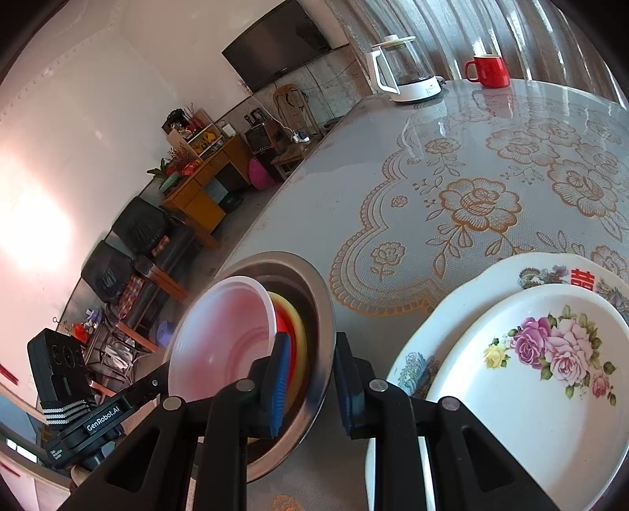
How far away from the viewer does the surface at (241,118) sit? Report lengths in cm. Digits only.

220.6

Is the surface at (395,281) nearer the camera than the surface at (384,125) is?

Yep

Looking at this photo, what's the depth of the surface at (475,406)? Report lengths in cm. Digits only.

9.3

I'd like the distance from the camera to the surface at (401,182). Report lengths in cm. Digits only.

26.5

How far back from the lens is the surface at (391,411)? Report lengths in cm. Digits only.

6.3

